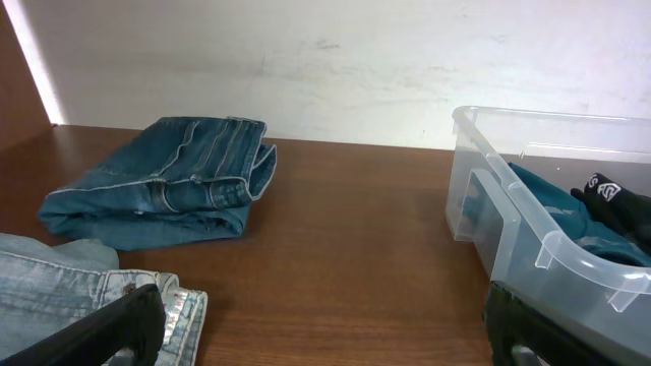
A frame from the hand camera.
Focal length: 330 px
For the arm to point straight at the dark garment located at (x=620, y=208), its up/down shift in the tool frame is 94 millimeters down.
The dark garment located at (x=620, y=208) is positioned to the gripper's right.
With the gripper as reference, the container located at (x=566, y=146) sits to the right.
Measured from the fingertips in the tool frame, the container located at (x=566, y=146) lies 301 millimeters to the right, 68 millimeters down and 320 millimeters forward.
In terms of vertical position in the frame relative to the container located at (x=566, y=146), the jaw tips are further down.
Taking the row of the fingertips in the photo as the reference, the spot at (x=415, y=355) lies below it.
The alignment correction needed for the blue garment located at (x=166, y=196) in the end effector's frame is 169 millimeters to the left and 93 millimeters down.
